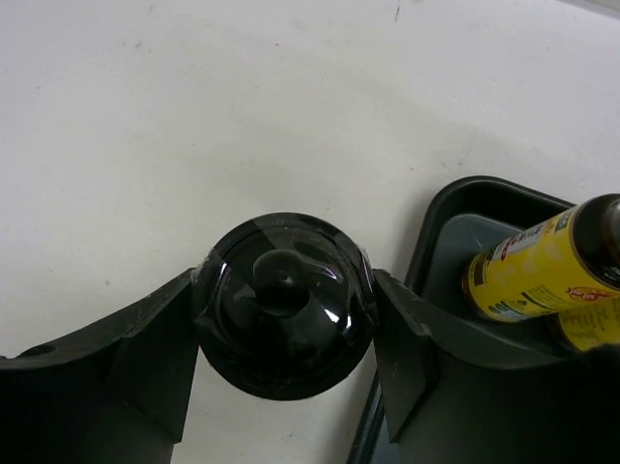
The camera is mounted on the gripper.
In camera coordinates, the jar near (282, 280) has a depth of 102 millimetres.
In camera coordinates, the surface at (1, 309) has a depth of 228 millimetres.
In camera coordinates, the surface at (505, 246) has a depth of 197 millimetres.
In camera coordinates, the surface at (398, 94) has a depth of 285 millimetres.
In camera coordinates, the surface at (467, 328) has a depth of 88 millimetres.
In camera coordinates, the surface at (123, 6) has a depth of 300 millimetres.
